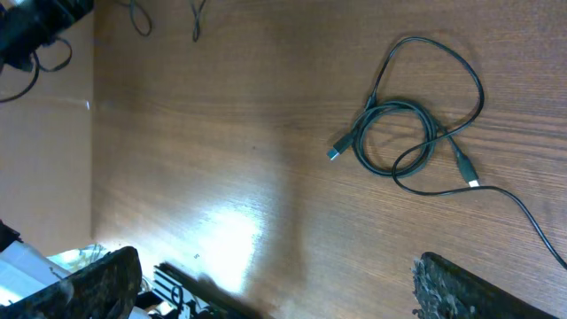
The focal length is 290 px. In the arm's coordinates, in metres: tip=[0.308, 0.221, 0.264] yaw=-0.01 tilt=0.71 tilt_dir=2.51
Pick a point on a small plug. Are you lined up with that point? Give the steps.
Small plug: at (343, 144)
Where the gripper would land if it went straight down: (423, 184)
Error right in the image: about -0.088 m
Error up in the image: about 0.043 m
Image right, in the arm's axes = (cos(yaw), sin(yaw)) = (cos(-0.01), sin(-0.01)) = (1.000, -0.010)
Image up, in the arm's axes = (-sin(yaw), cos(yaw)) = (0.010, 1.000)
Move = error right * image right + error up * image up = -0.088 * (1.000, -0.010) + 0.043 * (0.010, 1.000) = (-0.088, 0.044) m
Goal = tip + move = (0.308, 0.221) + (-0.088, 0.044) = (0.220, 0.265) m
Length of the move = sqrt((-0.088)^2 + 0.044^2) = 0.098 m
Lined up (within 0.02 m)? 0.098 >= 0.02, so no
